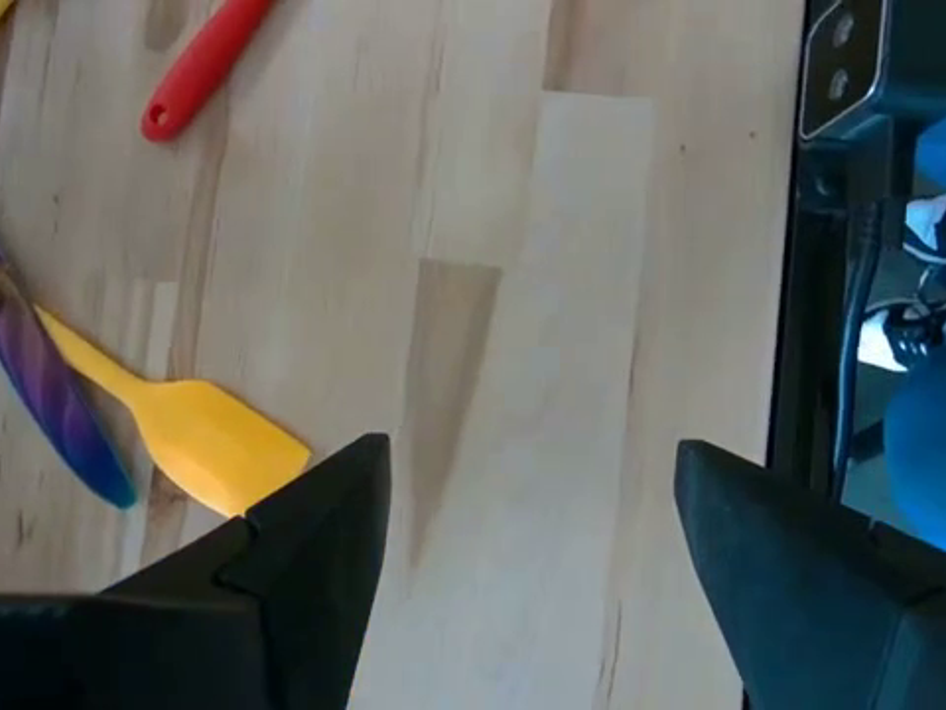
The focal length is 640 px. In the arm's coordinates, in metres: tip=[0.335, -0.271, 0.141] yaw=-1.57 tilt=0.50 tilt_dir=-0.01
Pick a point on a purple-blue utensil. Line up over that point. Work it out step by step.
Purple-blue utensil: pixel (4, 306)
Going straight down, the gripper lands at: (496, 464)
Offset right in the image ≈ -0.188 m
Offset up in the image ≈ 0.060 m
Image right, in the arm's axes = (cos(yaw), sin(yaw)) = (cos(-1.57), sin(-1.57)) = (0.001, -1.000)
Image up, in the arm's axes = (-sin(yaw), cos(yaw)) = (1.000, 0.001)
Move = offset right × image right + offset up × image up = -0.188 × (0.001, -1.000) + 0.060 × (1.000, 0.001) = (0.060, 0.188) m
Goal = tip + move = (0.335, -0.271) + (0.060, 0.188) = (0.395, -0.083) m
Distance to move = √(0.060² + 0.188²) = 0.197 m
Already lined up (within 0.02 m)? 0.197 ≥ 0.02, so no
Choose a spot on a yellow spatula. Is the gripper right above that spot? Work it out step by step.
Yellow spatula: pixel (190, 428)
Going straight down, the gripper lands at: (496, 464)
Offset right in the image ≈ -0.114 m
Offset up in the image ≈ 0.013 m
Image right, in the arm's axes = (cos(yaw), sin(yaw)) = (cos(-1.57), sin(-1.57)) = (0.001, -1.000)
Image up, in the arm's axes = (-sin(yaw), cos(yaw)) = (1.000, 0.001)
Move = offset right × image right + offset up × image up = -0.114 × (0.001, -1.000) + 0.013 × (1.000, 0.001) = (0.013, 0.114) m
Goal = tip + move = (0.335, -0.271) + (0.013, 0.114) = (0.348, -0.157) m
Distance to move = √(0.013² + 0.114²) = 0.115 m
Lined up (within 0.02 m)? 0.115 ≥ 0.02, so no
